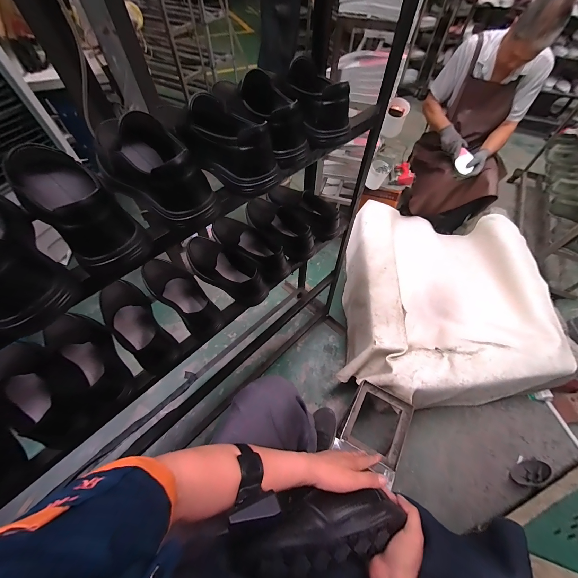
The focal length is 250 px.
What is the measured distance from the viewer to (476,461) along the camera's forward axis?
106.3 cm

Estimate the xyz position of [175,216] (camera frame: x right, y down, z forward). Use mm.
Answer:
(-150, -97, 334)

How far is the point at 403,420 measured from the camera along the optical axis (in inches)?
34.09

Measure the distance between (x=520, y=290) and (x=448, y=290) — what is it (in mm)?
278

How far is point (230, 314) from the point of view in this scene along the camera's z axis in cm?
61.9

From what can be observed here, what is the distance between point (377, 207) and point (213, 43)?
1.936m

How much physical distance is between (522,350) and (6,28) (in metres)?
3.085

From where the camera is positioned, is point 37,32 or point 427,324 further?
point 427,324

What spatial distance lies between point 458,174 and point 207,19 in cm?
211.1

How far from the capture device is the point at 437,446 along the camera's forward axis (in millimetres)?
1081

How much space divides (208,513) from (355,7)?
1.486 meters

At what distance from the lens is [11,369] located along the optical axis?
0.491m

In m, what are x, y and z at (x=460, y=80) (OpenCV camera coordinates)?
(0.921, -1.116, 1.350)

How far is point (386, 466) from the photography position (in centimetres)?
79.8

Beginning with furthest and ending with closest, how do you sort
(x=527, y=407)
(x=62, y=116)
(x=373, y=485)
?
(x=62, y=116), (x=527, y=407), (x=373, y=485)

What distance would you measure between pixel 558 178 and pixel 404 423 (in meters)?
1.727

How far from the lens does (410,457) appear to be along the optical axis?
41.60 inches

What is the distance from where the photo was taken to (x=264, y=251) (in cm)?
71.2

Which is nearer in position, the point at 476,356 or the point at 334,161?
the point at 476,356

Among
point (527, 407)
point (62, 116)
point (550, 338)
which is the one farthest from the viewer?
point (62, 116)

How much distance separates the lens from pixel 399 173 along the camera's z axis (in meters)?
1.529

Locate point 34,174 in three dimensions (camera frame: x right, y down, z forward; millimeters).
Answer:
(-376, -170, 372)

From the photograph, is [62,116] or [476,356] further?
[62,116]
